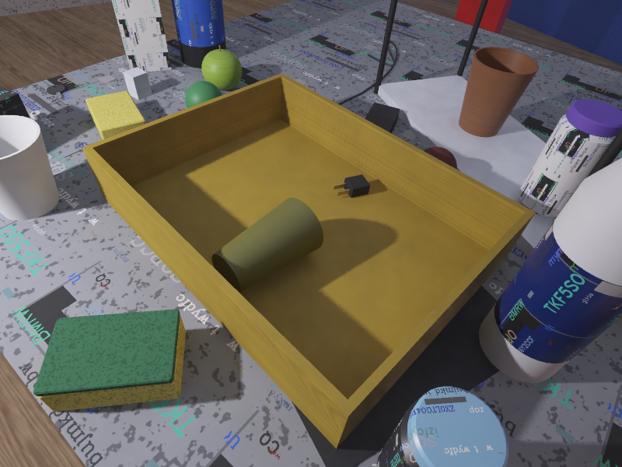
Q1. The cup at (24,170) — depth?
A1. 430 millimetres

Q2. For the sponge at (114,114) and the surface at (577,390), which is farther from the camera?
A2. the sponge at (114,114)

Q3. What distance is there between the surface at (386,198) and the surface at (577,390)?
A3. 291 millimetres

Q4. What's the distance from my viewpoint to the plug at (354,186)?
A4. 523 millimetres

